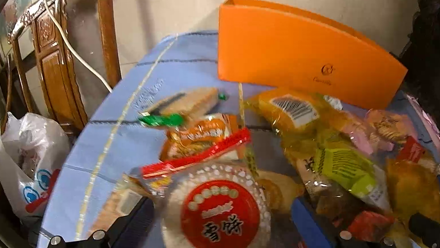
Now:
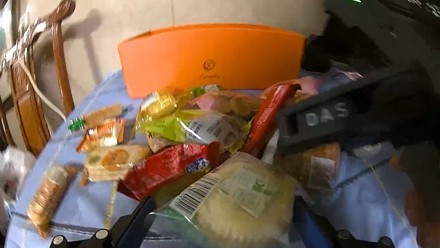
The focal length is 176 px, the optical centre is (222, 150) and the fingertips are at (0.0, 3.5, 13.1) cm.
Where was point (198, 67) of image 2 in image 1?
[315, 68]
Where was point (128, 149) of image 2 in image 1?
[276, 181]
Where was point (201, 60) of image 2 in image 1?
[319, 61]
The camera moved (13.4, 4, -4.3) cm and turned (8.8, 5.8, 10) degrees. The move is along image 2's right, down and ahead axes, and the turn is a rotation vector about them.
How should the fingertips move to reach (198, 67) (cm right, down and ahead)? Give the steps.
In image 1: (315, 68)
Lens distortion: too large to triangulate
Depth ≈ 27.4 cm
Right of the camera ≈ -4.0 cm
Down from the camera ≈ -14.1 cm
From the fingertips = (right, down, depth) − fingertips = (-4.0, -14.1, 27.4) − (0.0, 3.5, 13.1) = (-4.0, -17.6, 14.3) cm
Between the fingers? no
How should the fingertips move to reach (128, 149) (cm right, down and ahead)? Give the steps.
In image 1: (276, 181)
Lens distortion: too large to triangulate
Depth ≈ 17.3 cm
Right of the camera ≈ -10.2 cm
Down from the camera ≈ -0.2 cm
From the fingertips = (right, down, depth) − fingertips = (-10.2, -0.2, 17.3) − (0.0, 3.5, 13.1) = (-10.2, -3.7, 4.2) cm
Between the fingers? no
